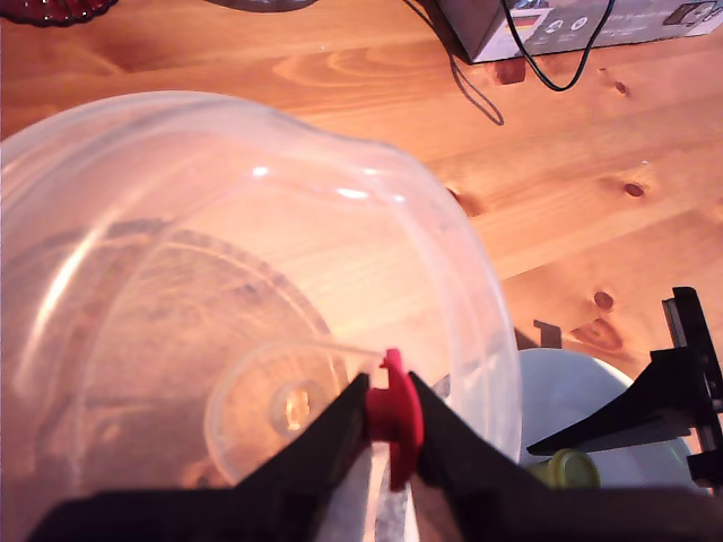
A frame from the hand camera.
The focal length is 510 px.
Which of these two is further from the camera: the point at (467, 513), the capsule @ (568, 470)?
the capsule @ (568, 470)
how far away is the dome @ (226, 283) from the camera in this shot
10.2 inches
Does the point at (165, 304) or the point at (526, 190) sit farther from the camera?
the point at (526, 190)
I need to know which of the point at (99, 25) and the point at (412, 416) is farther from the camera.
the point at (99, 25)
From where this photo was taken, how far away is the point at (398, 89)?
14.1 inches
The point at (255, 34) is how far from the camera?
13.1 inches
What's the straight distance from the point at (398, 89) over to the dome @ (226, 283)?
7.6 inches
